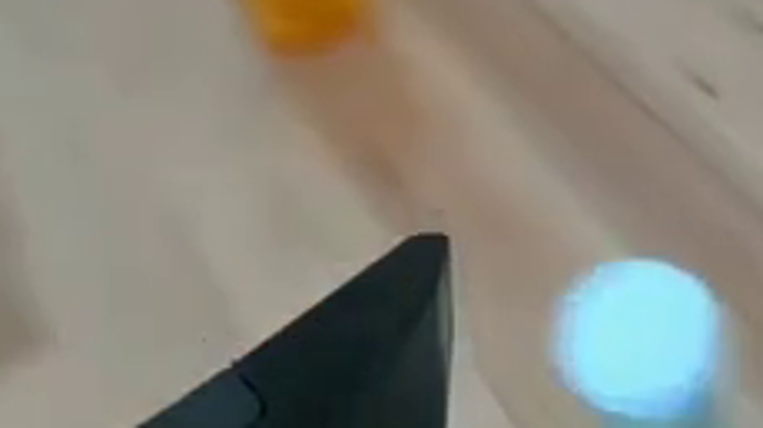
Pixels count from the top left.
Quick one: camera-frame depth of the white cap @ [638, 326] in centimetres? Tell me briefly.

Approximately 17.9cm.

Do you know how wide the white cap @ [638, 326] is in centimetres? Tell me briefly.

Around 2.7cm across.

